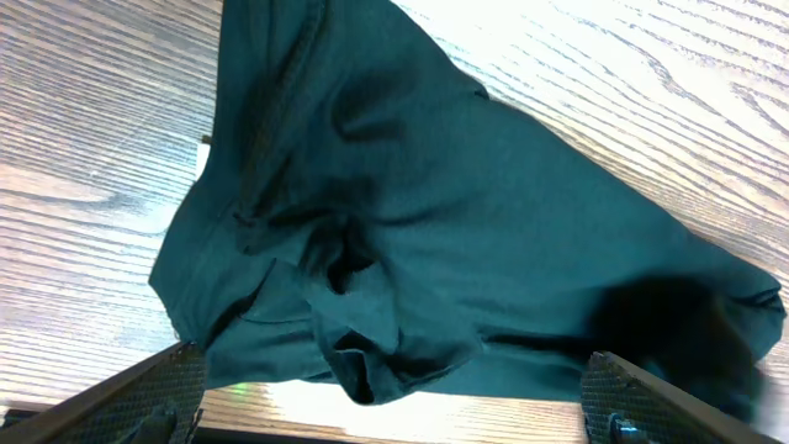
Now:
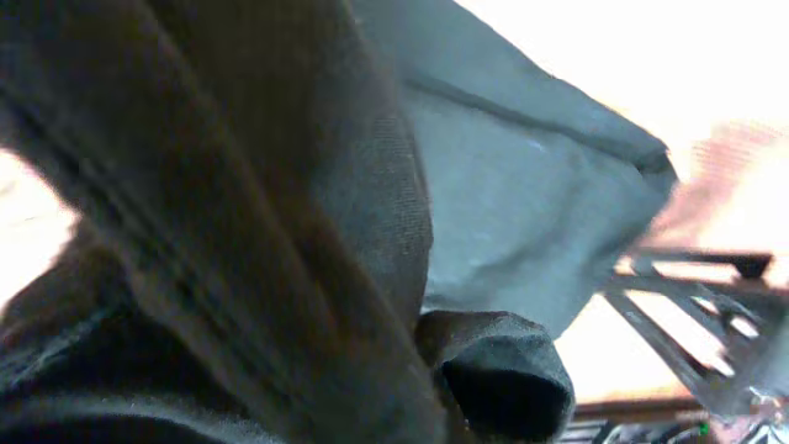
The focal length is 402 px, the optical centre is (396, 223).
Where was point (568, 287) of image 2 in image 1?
hidden
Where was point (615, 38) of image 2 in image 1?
[732, 191]
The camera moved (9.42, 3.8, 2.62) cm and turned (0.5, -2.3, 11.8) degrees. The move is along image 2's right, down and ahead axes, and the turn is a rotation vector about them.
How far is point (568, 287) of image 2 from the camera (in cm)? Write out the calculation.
Same point in image 1: hidden, so can't triangulate
Estimated depth ≈ 26.9 cm
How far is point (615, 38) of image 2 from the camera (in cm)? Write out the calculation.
Same point in image 1: (732, 191)
Lens distortion: small
Without the rotation = (732, 191) rotated by (-0.5, 2.3, -11.8) degrees = (746, 121)
Disparity in x = 746 - 615 = 131 px
Pixels from centre = 746 - 396 = 350 px
Depth = (focal length * move right - pixels from centre * move ahead) / disparity = (402 * 9.42 - 350 * 2.62) / 131 = (3786.84 - 917) / 131 = 2869.84 / 131 = 21.9 cm
